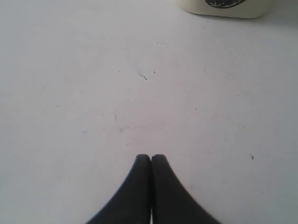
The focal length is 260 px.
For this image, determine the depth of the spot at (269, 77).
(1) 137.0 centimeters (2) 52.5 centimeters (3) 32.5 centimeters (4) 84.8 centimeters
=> 3
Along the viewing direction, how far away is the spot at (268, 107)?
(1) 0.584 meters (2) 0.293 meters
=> 2
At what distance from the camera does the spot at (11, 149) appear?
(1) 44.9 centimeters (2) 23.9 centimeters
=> 2
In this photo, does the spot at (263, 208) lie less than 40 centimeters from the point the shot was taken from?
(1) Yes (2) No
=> 1
